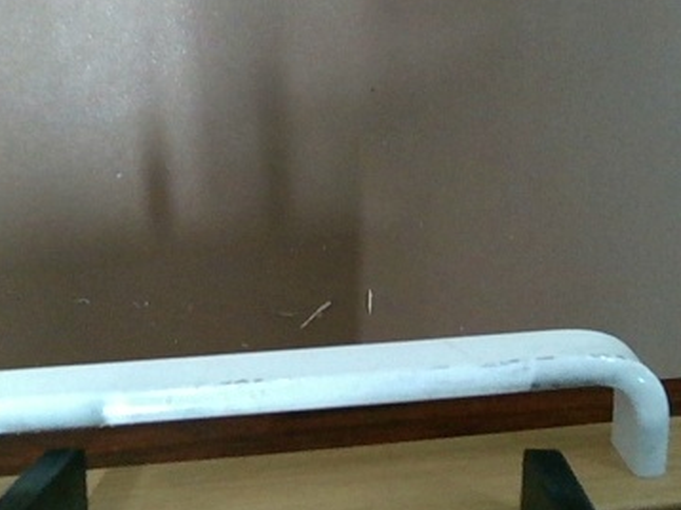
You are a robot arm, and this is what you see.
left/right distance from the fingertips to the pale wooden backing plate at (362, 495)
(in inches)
0.5 in to the right

